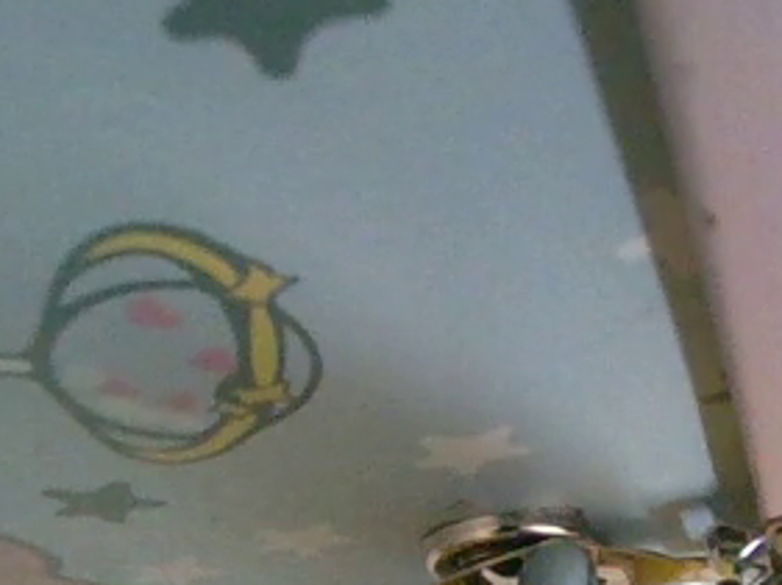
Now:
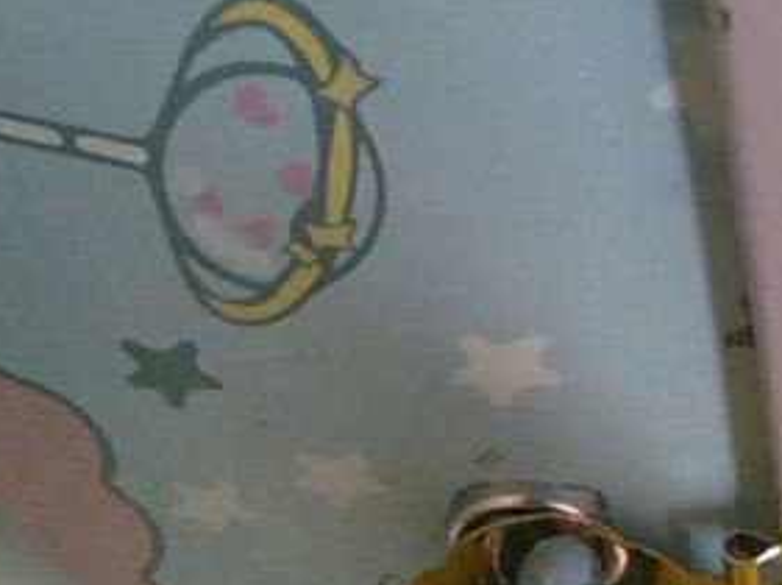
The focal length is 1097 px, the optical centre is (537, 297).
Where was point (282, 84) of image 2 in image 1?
moved
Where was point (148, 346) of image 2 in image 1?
moved
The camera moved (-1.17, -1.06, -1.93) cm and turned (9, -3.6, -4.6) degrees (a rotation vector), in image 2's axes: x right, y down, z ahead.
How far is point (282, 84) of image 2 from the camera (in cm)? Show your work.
Same point in image 1: it moved, so can't triangulate
Depth ≈ 5.8 cm
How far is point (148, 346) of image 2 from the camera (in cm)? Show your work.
Same point in image 1: it moved, so can't triangulate
Depth ≈ 7.1 cm
